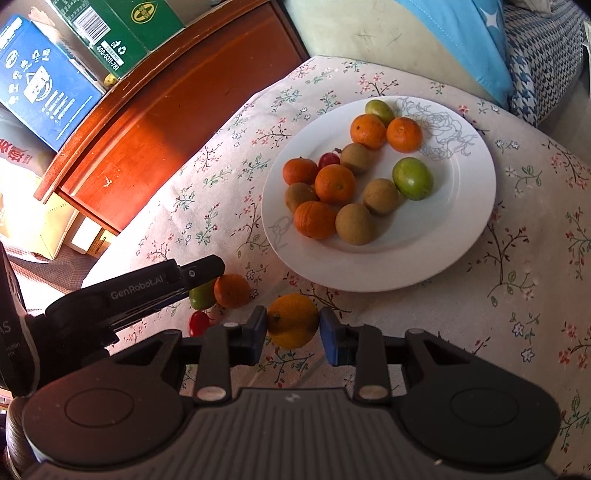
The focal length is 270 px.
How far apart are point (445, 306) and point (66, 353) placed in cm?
22.7

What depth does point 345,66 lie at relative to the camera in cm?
31.3

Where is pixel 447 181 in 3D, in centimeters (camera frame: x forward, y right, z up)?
(18.4, 12.0, 5.1)

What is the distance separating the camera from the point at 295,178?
23.0 centimetres

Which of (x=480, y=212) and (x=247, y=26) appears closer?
(x=480, y=212)

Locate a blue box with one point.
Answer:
(44, 85)

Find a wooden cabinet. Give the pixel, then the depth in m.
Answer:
[177,110], 0.344 m

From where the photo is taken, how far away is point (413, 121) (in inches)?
7.62

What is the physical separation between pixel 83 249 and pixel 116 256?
226 mm

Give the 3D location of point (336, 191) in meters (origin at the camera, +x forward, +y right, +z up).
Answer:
(0.203, 0.034, 0.043)

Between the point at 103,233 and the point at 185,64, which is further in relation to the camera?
the point at 103,233

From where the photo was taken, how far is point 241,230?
271 mm

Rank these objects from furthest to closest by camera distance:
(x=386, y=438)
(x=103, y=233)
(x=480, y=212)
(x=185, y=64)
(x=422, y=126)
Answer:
(x=103, y=233) → (x=185, y=64) → (x=422, y=126) → (x=480, y=212) → (x=386, y=438)

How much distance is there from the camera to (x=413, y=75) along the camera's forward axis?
0.813 ft

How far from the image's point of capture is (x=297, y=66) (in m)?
0.394

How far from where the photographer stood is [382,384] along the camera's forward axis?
60 millimetres

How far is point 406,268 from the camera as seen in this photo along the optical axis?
168mm

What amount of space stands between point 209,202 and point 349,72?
9.84 inches

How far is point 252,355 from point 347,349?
3.5 centimetres
